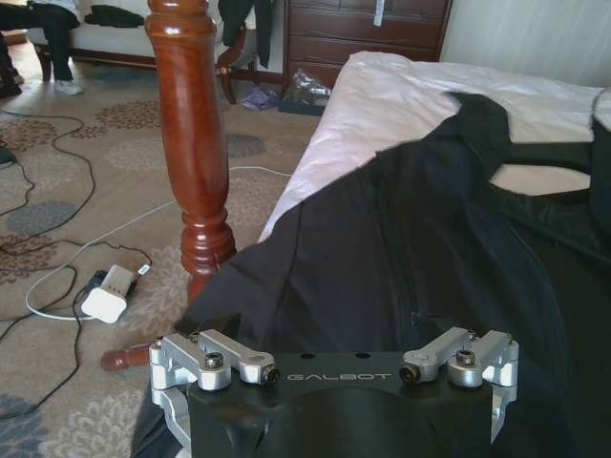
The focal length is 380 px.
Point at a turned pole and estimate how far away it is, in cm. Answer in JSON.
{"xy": [181, 31], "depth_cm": 47.1}
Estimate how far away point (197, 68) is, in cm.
50.4
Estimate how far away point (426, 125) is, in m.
0.834
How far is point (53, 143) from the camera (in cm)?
209.6
